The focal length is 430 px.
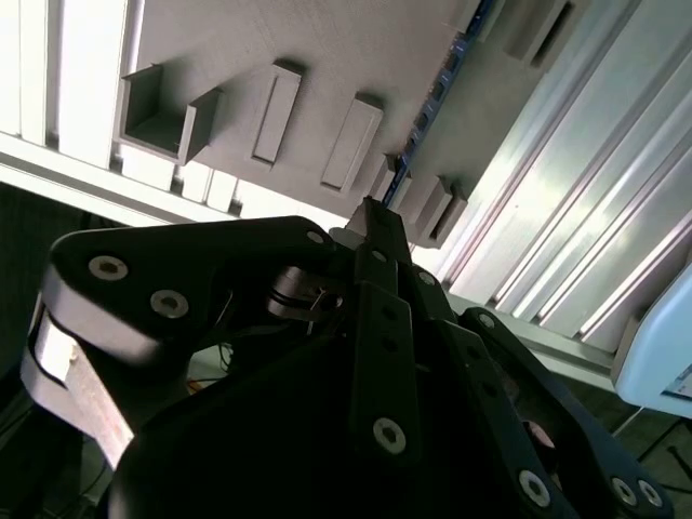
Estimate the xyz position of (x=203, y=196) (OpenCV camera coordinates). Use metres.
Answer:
(-0.093, -0.040, 0.282)

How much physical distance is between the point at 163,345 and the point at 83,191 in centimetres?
26.7

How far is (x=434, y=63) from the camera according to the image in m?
0.226

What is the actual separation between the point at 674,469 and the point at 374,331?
1.944 meters

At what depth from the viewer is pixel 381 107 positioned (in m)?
0.236

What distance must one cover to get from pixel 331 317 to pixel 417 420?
41 mm

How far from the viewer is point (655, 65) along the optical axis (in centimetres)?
22.9

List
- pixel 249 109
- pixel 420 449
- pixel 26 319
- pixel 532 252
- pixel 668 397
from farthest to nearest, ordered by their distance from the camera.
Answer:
1. pixel 26 319
2. pixel 668 397
3. pixel 532 252
4. pixel 249 109
5. pixel 420 449

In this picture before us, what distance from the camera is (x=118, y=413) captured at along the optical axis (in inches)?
2.58

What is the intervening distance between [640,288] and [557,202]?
0.327 feet

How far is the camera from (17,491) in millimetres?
1476

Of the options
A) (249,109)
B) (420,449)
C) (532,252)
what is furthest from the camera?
(532,252)

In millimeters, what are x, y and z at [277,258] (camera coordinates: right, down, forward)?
(-16, 0, 102)

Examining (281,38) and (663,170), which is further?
(663,170)

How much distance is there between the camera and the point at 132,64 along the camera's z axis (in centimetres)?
23.8

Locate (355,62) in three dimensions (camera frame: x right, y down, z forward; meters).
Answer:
(0.006, -0.104, 0.227)

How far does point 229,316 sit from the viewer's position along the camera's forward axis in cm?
10.1

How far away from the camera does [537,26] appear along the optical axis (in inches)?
7.69

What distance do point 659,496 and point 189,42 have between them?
0.847ft

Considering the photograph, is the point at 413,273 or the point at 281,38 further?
the point at 281,38

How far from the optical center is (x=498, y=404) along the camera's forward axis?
0.261 feet

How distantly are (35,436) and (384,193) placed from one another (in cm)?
183.2

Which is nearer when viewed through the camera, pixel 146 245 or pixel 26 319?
pixel 146 245
